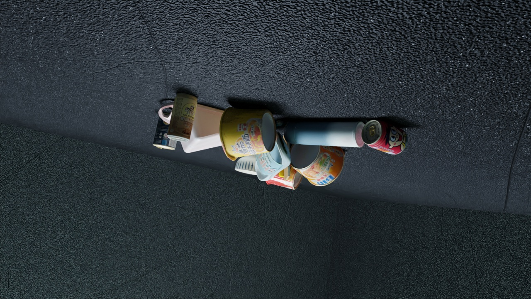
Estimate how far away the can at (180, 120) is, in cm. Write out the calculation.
Opposite edges: (187, 94), (177, 140)
Real size parallel to the image plane ≈ 12.3 cm
Apparent size = √((187 − 177)² + (140 − 94)²) = 47 px
Focal length ≈ 380 px
Distance = focal length × real size ÷ apparent size = 380 × 12.3 ÷ 47 = 99.4 cm
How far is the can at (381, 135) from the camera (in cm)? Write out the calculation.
Opposite edges: (362, 128), (406, 145)
Real size parallel to the image plane ≈ 11.0 cm
Apparent size = √((406 − 362)² + (145 − 128)²) = 47 px
Distance = focal length × real size ÷ apparent size = 380 × 11.0 ÷ 47 = 88.9 cm
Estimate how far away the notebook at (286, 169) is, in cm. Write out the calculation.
Opposite edges: (285, 137), (286, 180)
Real size parallel to the image plane ≈ 13.3 cm
Apparent size = √((286 − 285)² + (180 − 137)²) = 43 px
Distance = focal length × real size ÷ apparent size = 380 × 13.3 ÷ 43 = 117.5 cm
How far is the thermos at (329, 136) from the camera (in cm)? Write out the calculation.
Opposite edges: (284, 134), (361, 134)
Real size parallel to the image plane ≈ 20.1 cm
Apparent size = 361 − 284 = 77 px
Distance = focal length × real size ÷ apparent size = 380 × 20.1 ÷ 77 = 99.2 cm
